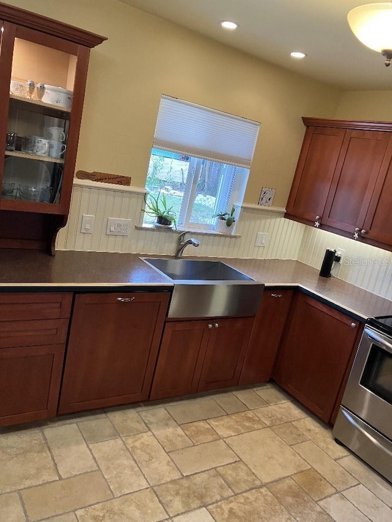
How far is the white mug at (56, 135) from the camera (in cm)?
230.7
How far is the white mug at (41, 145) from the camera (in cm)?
228.7
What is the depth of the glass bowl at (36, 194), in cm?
233.4
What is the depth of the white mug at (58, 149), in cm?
231.4
